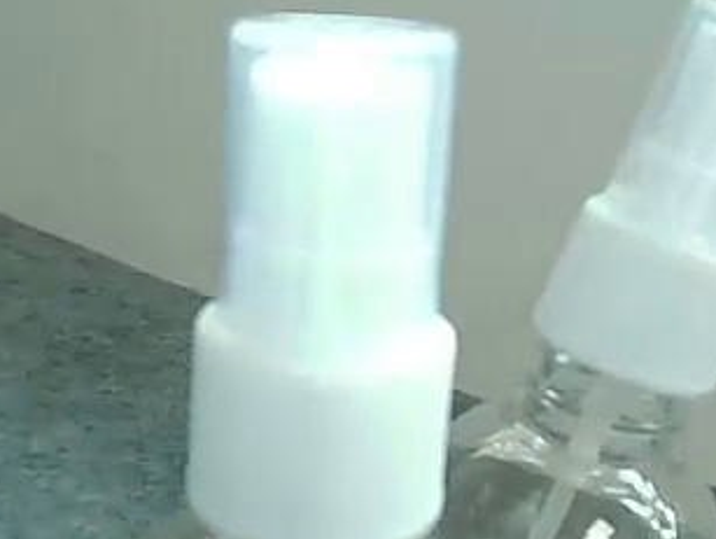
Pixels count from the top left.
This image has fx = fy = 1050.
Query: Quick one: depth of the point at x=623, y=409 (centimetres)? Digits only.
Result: 11.5
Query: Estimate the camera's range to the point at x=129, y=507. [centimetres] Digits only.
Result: 25.7
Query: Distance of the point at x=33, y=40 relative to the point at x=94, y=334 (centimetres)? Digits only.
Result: 12.4
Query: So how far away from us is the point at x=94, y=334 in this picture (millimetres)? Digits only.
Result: 338
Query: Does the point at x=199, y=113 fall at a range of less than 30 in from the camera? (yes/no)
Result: Yes.
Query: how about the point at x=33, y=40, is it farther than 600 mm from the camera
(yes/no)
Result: No.
